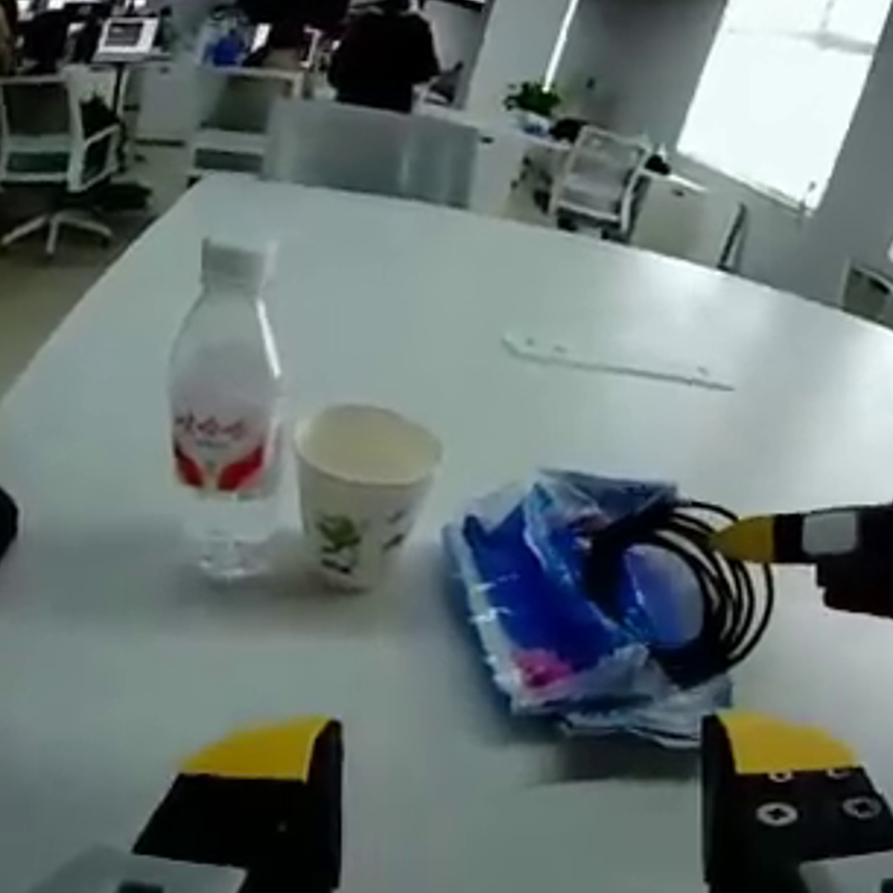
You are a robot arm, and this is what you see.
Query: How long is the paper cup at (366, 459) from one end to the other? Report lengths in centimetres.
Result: 9.5 centimetres
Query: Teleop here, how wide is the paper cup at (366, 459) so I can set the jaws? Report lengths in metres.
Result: 0.058 metres
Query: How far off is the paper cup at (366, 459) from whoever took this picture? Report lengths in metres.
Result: 0.304 metres
